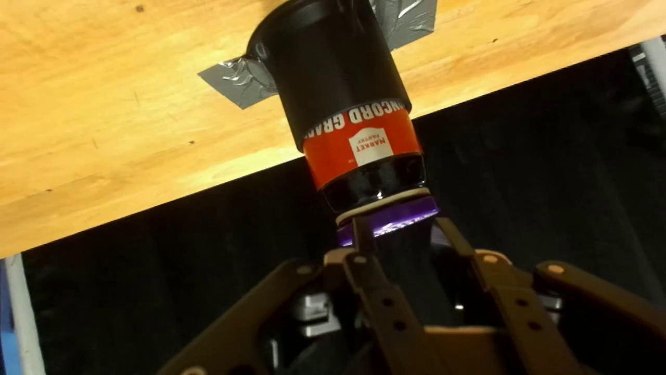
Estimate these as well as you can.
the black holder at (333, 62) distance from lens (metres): 0.21
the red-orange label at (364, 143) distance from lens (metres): 0.21
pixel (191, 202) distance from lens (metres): 0.89
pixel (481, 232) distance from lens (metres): 0.81
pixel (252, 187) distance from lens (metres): 0.90
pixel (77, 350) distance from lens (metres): 0.78
